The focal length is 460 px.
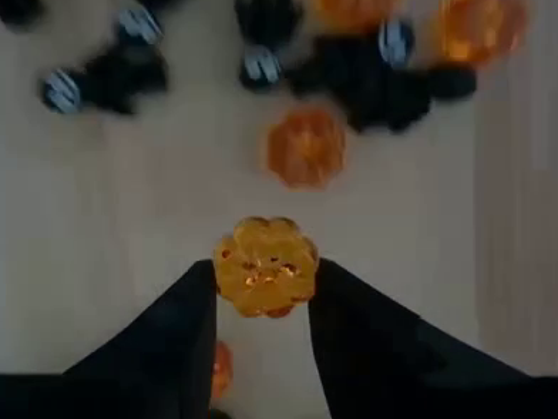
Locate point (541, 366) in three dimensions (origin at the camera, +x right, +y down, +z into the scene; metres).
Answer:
(0.088, 0.053, 0.170)

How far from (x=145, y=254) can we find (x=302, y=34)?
0.258 ft

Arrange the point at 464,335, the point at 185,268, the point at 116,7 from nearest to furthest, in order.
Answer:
1. the point at 116,7
2. the point at 185,268
3. the point at 464,335

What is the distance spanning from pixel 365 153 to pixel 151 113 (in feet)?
0.209

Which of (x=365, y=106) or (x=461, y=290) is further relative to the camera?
(x=461, y=290)

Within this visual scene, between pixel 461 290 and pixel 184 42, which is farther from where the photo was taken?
pixel 461 290

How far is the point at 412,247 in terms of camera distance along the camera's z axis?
0.498ft

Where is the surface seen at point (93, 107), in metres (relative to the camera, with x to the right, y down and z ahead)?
(-0.052, -0.029, 0.124)

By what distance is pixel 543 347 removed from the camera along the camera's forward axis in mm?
168

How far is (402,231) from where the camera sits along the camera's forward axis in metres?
0.150

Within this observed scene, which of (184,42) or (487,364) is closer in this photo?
(487,364)

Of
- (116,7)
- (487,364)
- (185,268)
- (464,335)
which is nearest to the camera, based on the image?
(487,364)

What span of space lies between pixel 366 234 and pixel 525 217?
1.96 inches

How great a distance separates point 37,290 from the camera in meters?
0.138

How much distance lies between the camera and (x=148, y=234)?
0.454ft

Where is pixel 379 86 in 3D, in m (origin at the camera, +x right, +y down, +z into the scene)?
(0.026, -0.033, 0.127)

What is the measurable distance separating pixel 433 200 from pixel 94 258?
10.6 cm

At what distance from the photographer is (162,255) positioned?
0.462ft

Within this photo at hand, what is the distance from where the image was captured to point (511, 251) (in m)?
0.157

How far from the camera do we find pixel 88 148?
5.08 inches

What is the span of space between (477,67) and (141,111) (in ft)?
0.314

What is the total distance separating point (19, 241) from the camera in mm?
133

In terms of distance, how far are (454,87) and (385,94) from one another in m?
0.019
